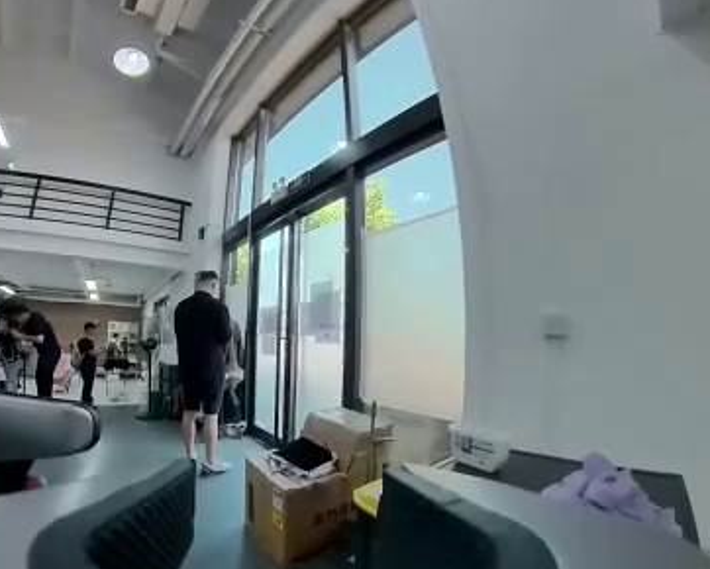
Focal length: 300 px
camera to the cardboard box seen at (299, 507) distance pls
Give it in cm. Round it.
110 cm.

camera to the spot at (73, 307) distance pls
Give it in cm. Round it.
388 cm.

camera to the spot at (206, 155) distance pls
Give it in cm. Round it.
430 cm.

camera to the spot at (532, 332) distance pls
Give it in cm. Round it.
112 cm.

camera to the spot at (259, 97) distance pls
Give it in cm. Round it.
363 cm.

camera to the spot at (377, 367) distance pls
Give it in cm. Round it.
199 cm.

